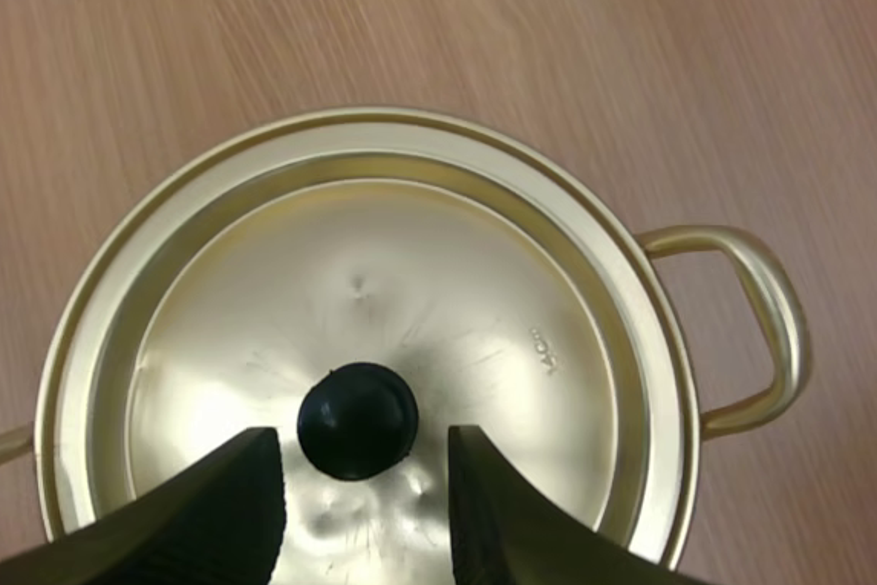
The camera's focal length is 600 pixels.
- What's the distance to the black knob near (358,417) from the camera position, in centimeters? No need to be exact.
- 13 cm
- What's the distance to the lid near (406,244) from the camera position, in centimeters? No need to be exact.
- 16 cm
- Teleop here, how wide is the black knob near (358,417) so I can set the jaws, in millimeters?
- 27 mm
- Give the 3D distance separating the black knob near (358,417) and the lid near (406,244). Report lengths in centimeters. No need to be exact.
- 5 cm
